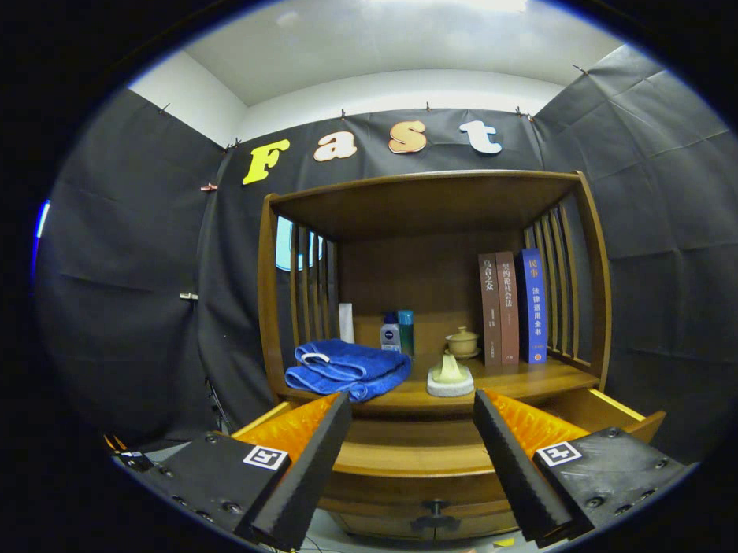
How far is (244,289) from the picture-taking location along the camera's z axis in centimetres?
118.0

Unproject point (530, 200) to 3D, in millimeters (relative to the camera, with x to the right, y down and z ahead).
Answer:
(300, -175, 403)

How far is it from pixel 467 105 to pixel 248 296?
5.752 ft

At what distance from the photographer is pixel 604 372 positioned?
9.23 inches

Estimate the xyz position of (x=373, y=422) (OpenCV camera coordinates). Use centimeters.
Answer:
(-0.3, 32.6, 43.2)

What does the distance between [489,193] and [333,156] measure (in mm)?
1070

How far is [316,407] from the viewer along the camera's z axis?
0.121m

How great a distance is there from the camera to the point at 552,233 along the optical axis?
1.438ft

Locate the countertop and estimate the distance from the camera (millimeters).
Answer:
[532,382], 323 millimeters

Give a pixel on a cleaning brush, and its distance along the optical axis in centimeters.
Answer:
(450, 376), 34.7 centimeters

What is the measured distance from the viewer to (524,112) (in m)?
1.069

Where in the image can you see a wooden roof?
(422, 197)

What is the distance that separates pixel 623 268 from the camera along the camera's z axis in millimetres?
568

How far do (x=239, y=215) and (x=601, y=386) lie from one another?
5.194 feet

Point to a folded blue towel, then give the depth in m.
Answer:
(347,370), 0.397 m

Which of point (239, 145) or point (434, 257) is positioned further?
point (239, 145)

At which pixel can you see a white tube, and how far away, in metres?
(345, 322), 0.642 metres

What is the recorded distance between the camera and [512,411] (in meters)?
0.095

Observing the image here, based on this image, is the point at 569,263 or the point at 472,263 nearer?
the point at 569,263

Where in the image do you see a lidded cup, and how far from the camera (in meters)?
[461, 342], 0.542 meters

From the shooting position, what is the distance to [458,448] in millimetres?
298

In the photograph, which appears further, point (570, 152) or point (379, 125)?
point (379, 125)

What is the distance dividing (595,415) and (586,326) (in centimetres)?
68.3
